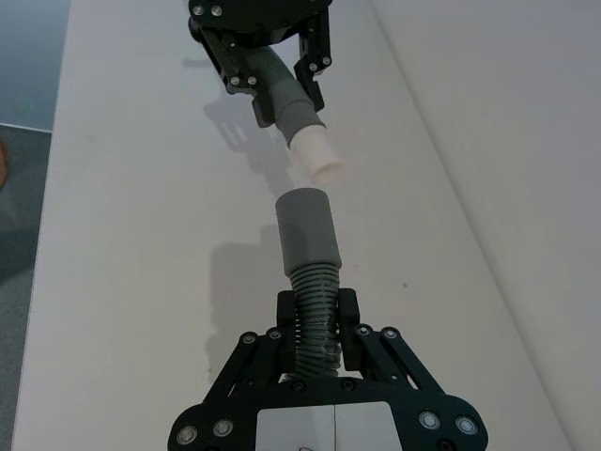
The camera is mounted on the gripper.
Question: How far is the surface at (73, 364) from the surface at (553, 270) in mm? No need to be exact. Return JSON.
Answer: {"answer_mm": 487}

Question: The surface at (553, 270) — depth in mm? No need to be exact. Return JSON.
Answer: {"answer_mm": 429}

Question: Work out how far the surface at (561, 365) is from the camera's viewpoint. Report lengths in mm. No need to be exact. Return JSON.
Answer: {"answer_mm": 400}

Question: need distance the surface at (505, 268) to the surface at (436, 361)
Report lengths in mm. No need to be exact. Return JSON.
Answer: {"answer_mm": 177}

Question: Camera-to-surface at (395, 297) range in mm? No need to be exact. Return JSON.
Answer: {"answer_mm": 366}

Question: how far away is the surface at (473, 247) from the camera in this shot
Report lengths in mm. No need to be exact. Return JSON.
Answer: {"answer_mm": 442}

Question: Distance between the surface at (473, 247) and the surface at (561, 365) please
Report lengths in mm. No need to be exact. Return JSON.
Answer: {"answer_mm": 154}

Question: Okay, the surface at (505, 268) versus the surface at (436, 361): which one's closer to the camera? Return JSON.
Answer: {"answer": "surface at (436, 361)"}

